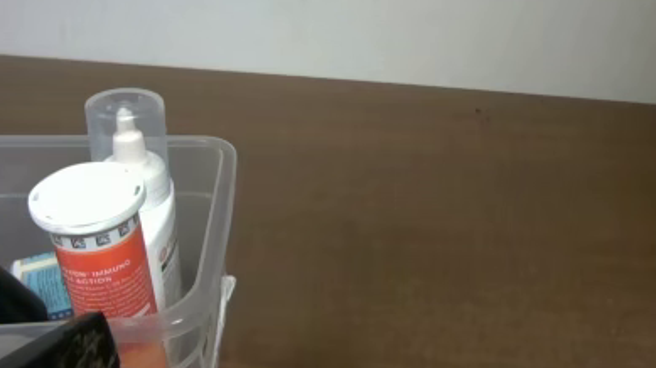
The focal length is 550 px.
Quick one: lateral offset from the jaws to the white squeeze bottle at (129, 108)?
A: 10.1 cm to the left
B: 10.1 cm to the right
A
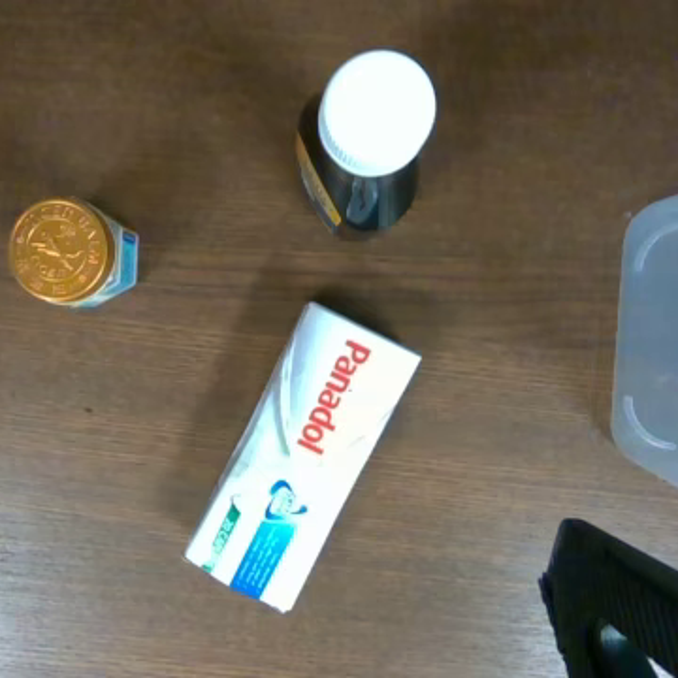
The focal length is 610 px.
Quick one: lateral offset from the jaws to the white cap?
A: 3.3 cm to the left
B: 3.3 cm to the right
B
